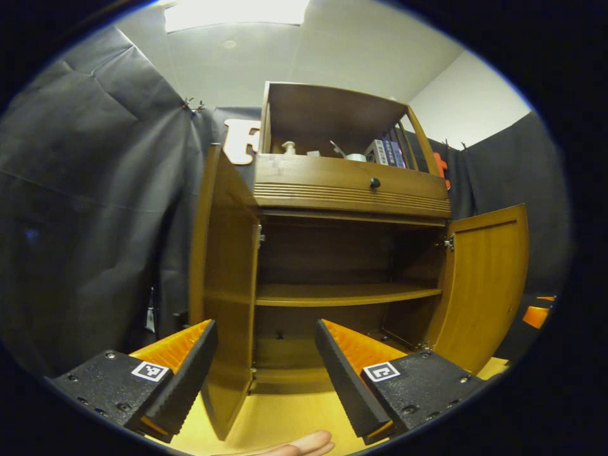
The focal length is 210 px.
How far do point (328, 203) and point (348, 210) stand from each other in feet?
0.138

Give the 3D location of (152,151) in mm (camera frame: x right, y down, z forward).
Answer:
(-528, -327, 528)

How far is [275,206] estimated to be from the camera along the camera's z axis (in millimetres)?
343

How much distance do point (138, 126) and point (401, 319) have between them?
117.1 cm

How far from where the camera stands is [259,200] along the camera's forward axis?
33.7 centimetres

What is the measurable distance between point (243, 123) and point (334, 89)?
44.5cm

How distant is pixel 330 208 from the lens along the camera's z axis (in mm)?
352

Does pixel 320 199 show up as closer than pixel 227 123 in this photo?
Yes

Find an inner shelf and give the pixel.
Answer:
(344,292)

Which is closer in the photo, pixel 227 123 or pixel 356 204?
pixel 356 204

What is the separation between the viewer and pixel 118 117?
12.62 inches

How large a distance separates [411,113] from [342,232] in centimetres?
57.2

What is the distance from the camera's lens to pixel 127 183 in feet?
1.435

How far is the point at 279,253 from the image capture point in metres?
0.681

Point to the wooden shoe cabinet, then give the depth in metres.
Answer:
(351, 190), 0.364 metres

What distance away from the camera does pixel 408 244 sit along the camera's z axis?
64.3 centimetres

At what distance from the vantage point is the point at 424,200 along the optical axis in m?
0.386

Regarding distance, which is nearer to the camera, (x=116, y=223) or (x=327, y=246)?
(x=116, y=223)

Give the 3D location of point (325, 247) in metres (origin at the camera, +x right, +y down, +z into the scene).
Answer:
(0.076, 0.074, 0.689)
